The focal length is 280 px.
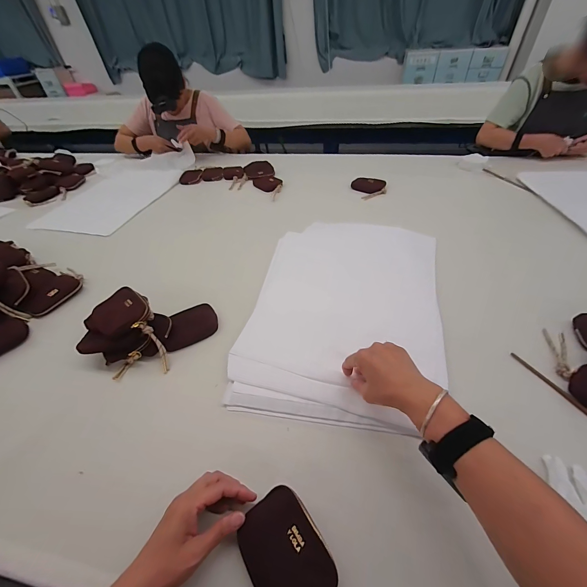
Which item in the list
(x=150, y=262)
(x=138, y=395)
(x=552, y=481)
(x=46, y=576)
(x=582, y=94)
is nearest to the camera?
(x=46, y=576)

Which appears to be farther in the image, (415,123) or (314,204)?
(415,123)

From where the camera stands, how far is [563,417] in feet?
1.429

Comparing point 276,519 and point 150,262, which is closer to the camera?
point 276,519

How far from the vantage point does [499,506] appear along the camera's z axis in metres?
0.246

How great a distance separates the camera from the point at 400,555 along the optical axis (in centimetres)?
33.9

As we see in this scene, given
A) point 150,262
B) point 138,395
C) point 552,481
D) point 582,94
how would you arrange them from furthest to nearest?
point 582,94, point 150,262, point 138,395, point 552,481

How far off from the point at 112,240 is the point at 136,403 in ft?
1.954

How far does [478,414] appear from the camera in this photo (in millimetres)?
538

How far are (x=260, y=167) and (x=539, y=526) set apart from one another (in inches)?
49.61

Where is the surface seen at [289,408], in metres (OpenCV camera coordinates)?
(-0.007, 0.185, 0.446)

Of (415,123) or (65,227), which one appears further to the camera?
(415,123)

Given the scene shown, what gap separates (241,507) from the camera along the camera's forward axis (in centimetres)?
36.4

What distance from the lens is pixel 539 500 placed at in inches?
9.08

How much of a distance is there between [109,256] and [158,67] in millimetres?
872

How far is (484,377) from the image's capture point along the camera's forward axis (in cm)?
55.3

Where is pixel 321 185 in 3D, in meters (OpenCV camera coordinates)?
(0.103, -0.405, 1.039)

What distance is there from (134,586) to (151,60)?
1533mm

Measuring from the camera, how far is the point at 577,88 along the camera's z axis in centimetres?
106.9

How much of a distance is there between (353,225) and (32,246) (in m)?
0.966

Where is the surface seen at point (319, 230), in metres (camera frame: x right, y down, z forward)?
(0.077, -0.186, 0.811)

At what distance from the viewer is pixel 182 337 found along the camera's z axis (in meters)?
0.551

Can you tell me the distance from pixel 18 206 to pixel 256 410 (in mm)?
1236
